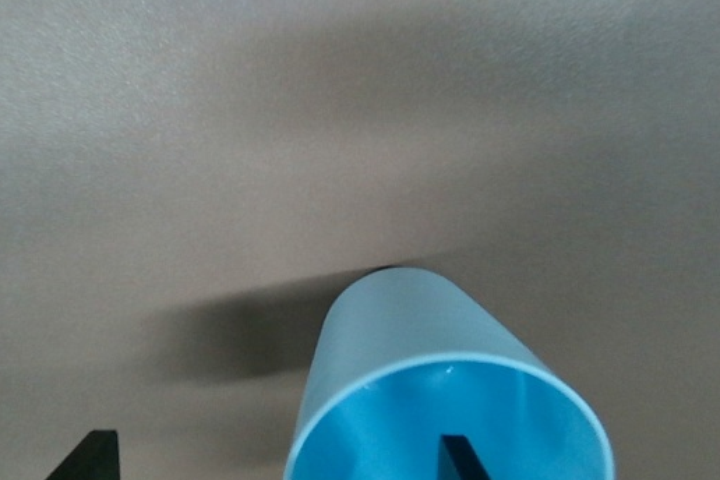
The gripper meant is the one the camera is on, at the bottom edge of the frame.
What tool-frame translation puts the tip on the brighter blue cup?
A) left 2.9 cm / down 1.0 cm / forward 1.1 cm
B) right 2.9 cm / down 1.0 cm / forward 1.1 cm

B

